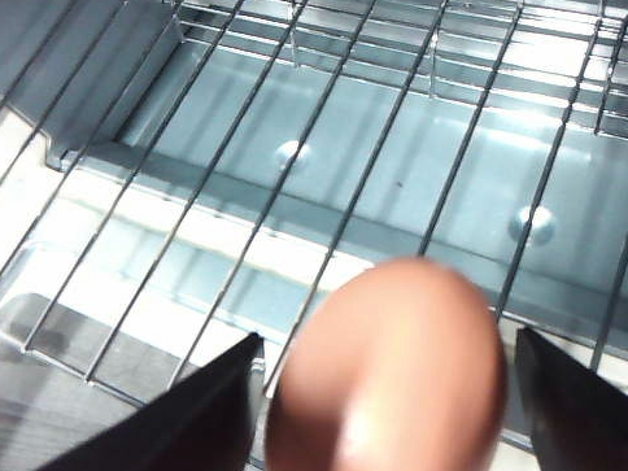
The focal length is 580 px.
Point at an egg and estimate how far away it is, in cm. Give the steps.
Pixel: (386, 418)
Opposite edges: (277, 389), (504, 389)
Span in pixels = 504 - 277 = 227 px
True span ≈ 4.0 cm
Distance from the camera = focal length * true span / span in pixels = 580 * 4.0 / 227 = 10.2 cm
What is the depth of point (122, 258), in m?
0.24
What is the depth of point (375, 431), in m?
0.09
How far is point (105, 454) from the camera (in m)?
0.08
